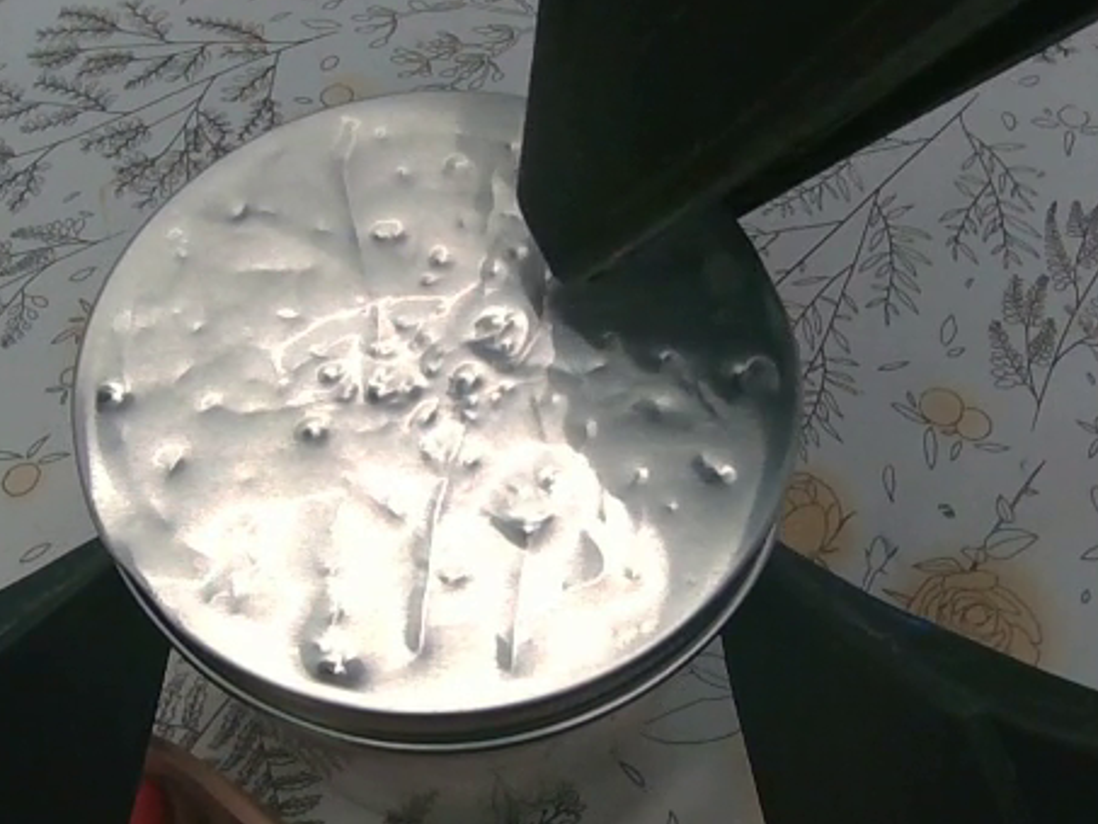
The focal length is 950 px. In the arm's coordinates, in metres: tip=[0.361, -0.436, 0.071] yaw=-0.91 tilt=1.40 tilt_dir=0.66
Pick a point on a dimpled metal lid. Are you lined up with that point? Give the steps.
Dimpled metal lid: at (430, 493)
Going straight down, the gripper lands at: (447, 545)
Error right in the picture ≈ -0.001 m
Error up in the picture ≈ -0.014 m (as if seen from straight overhead; perspective puts the point's pixel above the landing spot)
Picture right, in the arm's axes = (cos(yaw), sin(yaw)) = (cos(-0.91), sin(-0.91)) = (0.614, -0.790)
Picture up, in the arm's axes = (-sin(yaw), cos(yaw)) = (0.790, 0.614)
Move = error right × picture right + error up × picture up = -0.001 × (0.614, -0.790) + (-0.014) × (0.790, 0.614) = (-0.012, -0.008) m
Target = tip + move = (0.361, -0.436) + (-0.012, -0.008) = (0.349, -0.444) m
Distance to move = √((-0.012)² + (-0.008)²) = 0.014 m
Lined up (within 0.02 m)? 0.014 < 0.02, so yes
